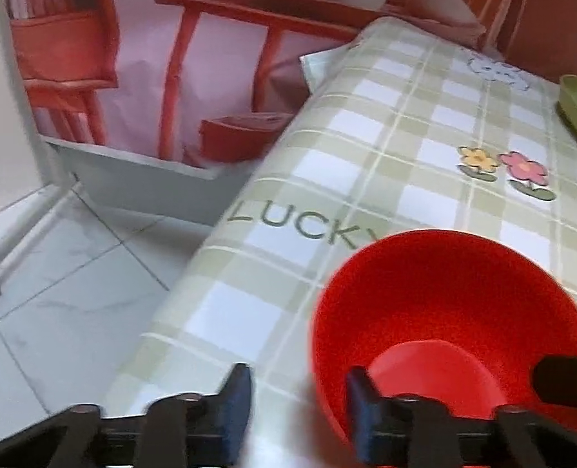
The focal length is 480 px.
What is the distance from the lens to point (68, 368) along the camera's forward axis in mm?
762

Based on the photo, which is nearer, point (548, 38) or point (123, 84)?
point (548, 38)

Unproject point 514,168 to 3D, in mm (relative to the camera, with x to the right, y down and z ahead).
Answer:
(163, -50, 322)

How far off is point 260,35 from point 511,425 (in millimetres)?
585

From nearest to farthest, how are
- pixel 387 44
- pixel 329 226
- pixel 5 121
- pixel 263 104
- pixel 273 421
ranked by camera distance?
pixel 273 421
pixel 329 226
pixel 387 44
pixel 263 104
pixel 5 121

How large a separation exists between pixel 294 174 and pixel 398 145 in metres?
0.083

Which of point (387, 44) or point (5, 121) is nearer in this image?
point (387, 44)

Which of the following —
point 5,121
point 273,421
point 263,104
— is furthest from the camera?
point 5,121

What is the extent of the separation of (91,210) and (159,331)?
2.985 ft

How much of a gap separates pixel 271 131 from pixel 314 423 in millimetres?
479

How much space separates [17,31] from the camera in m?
0.621

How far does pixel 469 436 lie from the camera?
0.086 meters

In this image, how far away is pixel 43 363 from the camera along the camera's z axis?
29.99 inches

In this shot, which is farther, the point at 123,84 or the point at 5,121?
the point at 5,121

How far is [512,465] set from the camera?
0.070 meters

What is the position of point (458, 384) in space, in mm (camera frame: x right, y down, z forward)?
(70, 61, 183)

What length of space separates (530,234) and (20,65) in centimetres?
75.6

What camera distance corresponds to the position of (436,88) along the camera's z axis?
1.285 feet

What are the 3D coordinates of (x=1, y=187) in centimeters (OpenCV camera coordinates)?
(-62.7, -11.2, 92.6)

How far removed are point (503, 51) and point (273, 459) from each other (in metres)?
0.530

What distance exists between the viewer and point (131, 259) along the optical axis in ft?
3.091

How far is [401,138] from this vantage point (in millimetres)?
329

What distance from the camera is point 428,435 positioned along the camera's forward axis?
82 mm
